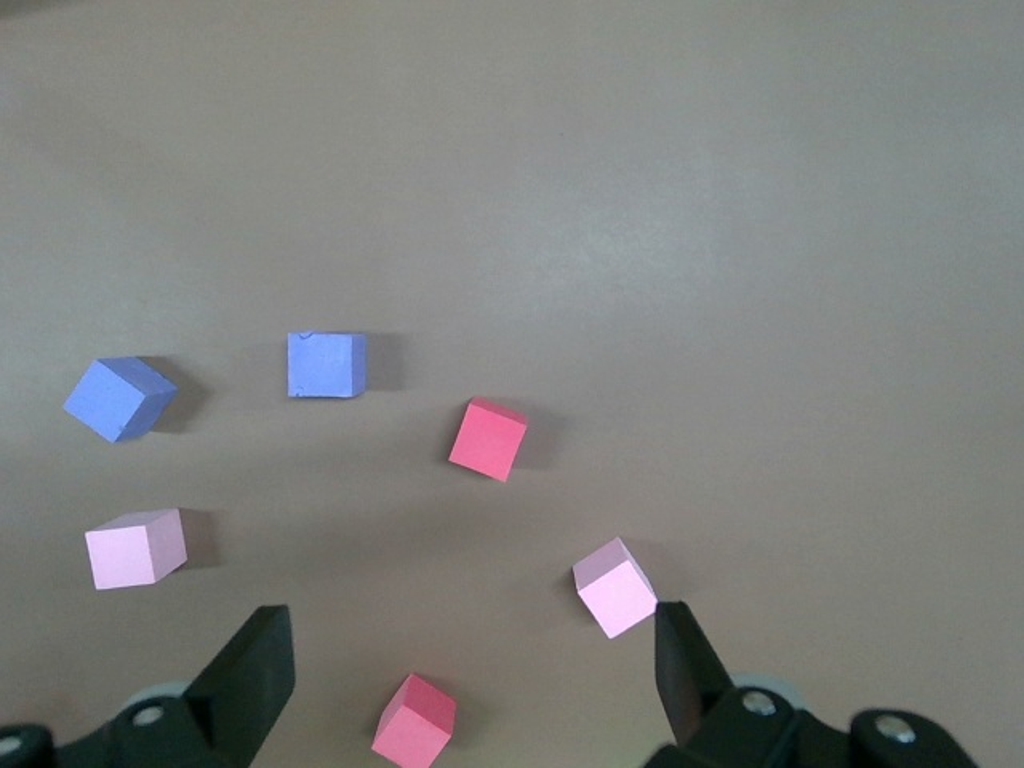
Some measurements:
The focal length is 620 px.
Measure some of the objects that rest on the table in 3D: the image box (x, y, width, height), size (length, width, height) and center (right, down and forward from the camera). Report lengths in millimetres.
1. blue cube: [288, 331, 78, 67]; [68, 60, 59]; [-176, -20, 614] mm
2. blue cube: [64, 357, 114, 86]; [71, 70, 60]; [-383, 13, 620] mm
3. pink cube: [450, 397, 78, 85]; [64, 59, 60]; [-22, 50, 619] mm

